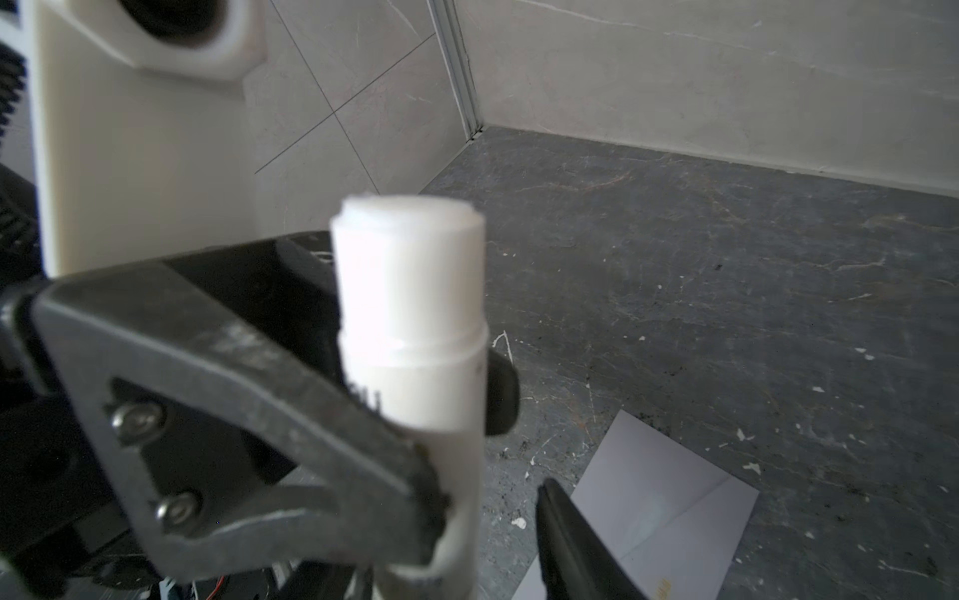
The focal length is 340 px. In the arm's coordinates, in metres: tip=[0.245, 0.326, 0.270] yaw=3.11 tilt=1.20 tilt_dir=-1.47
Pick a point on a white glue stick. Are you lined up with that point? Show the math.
White glue stick: at (407, 242)
Going straight down, the gripper lands at: (454, 492)
Offset right in the image ≈ 0.019 m (measured in the arm's xy plane; from this camera angle, the point appears left of the landing spot)
Offset up in the image ≈ 0.011 m
Image right, in the arm's axes = (cos(yaw), sin(yaw)) = (cos(3.11), sin(3.11)) = (-1.000, 0.032)
Image up, in the arm's axes = (-sin(yaw), cos(yaw)) = (-0.032, -1.000)
Move = offset right × image right + offset up × image up = 0.019 × (-1.000, 0.032) + 0.011 × (-0.032, -1.000) = (-0.019, -0.010) m
Target = tip + move = (0.245, 0.326) + (-0.019, -0.010) = (0.226, 0.316) m
Distance to move = √((-0.019)² + (-0.010)²) = 0.021 m
Lined up (within 0.02 m)? 0.021 ≥ 0.02, so no
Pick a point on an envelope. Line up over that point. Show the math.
Envelope: at (664, 507)
Going straight down, the gripper lands at: (454, 492)
Offset right in the image ≈ 0.098 m
Offset up in the image ≈ 0.035 m (measured in the arm's xy plane; from this camera angle, the point appears below the landing spot)
Image right, in the arm's axes = (cos(yaw), sin(yaw)) = (cos(3.11), sin(3.11)) = (-1.000, 0.032)
Image up, in the arm's axes = (-sin(yaw), cos(yaw)) = (-0.032, -1.000)
Move = offset right × image right + offset up × image up = 0.098 × (-1.000, 0.032) + 0.035 × (-0.032, -1.000) = (-0.099, -0.032) m
Target = tip + move = (0.245, 0.326) + (-0.099, -0.032) = (0.146, 0.294) m
Distance to move = √((-0.099)² + (-0.032)²) = 0.104 m
Already lined up (within 0.02 m)? 0.104 ≥ 0.02, so no
